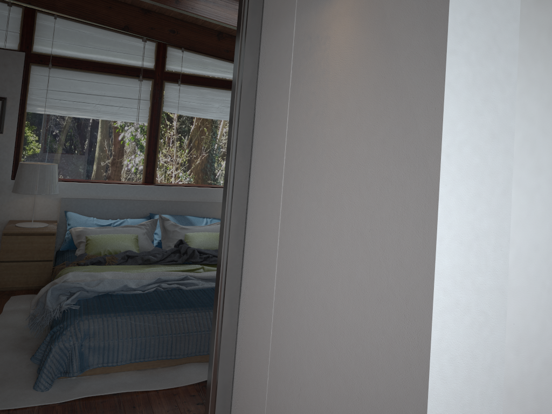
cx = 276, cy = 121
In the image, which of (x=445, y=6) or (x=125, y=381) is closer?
(x=445, y=6)

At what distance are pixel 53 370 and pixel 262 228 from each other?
2.07 meters

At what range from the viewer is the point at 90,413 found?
2371mm

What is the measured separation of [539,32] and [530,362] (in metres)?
1.11

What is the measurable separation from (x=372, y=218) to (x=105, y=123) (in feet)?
15.7

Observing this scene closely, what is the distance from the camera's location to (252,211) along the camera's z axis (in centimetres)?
137

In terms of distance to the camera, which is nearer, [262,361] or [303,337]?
[303,337]

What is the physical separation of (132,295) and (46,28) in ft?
10.1

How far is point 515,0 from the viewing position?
79 cm

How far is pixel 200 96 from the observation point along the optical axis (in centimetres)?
560

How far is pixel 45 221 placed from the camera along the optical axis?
4.71 m

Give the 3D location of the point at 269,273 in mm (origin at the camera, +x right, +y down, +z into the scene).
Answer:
(-18, 396, 1226)

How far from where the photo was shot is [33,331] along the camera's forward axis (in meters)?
3.14

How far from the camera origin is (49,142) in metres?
4.94

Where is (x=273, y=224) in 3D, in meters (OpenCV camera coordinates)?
(-0.01, 0.27, 1.23)

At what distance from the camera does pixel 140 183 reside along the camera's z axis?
5.29 meters

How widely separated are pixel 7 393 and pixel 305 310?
2.28 meters

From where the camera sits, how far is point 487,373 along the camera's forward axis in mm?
740

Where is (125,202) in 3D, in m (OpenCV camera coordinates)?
(-1.62, 0.87, 5.07)

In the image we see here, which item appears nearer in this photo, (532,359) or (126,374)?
(532,359)

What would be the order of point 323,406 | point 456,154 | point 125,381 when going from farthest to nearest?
point 125,381 → point 323,406 → point 456,154

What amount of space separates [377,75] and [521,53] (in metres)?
0.96

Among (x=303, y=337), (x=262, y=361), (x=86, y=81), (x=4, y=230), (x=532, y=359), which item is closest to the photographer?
(x=303, y=337)
